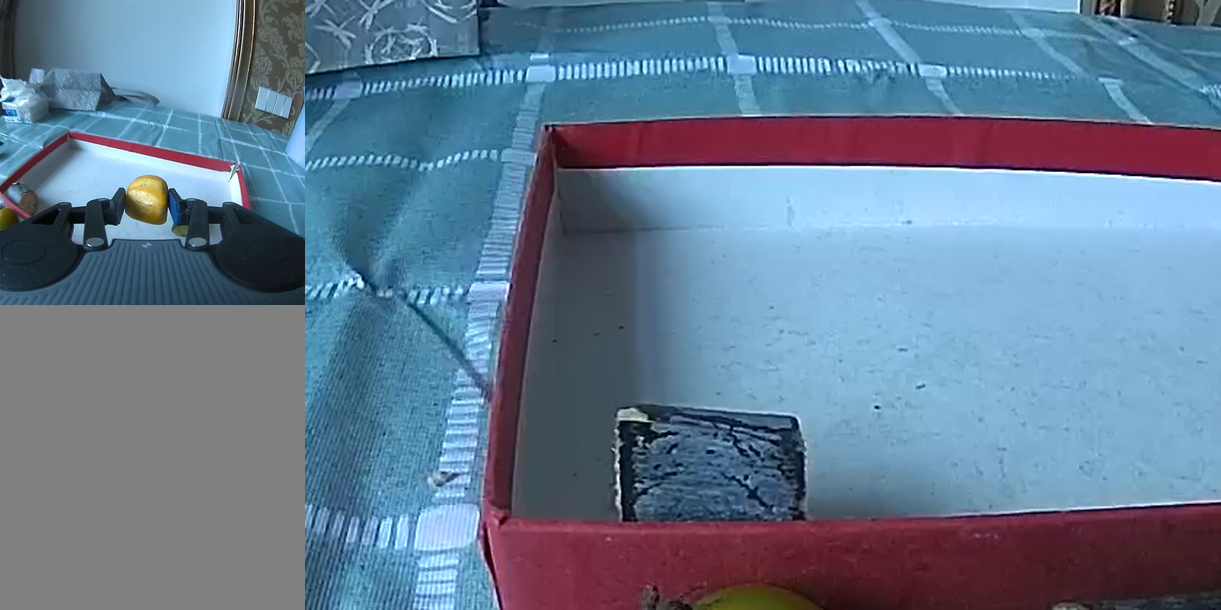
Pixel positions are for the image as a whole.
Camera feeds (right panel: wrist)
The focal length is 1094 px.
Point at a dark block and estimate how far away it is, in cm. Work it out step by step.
Pixel: (711, 463)
Opposite edges: (614, 463), (804, 463)
Size in pixels = 804 - 614 = 190 px
Actual size ≈ 3.0 cm
Depth = focal length × actual size / size in pixels = 1094 × 3.0 / 190 = 17.3 cm
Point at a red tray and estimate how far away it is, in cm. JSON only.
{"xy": [916, 584], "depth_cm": 17.1}
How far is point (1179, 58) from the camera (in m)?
0.574
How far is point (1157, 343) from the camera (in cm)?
27.9
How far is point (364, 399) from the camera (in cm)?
24.7
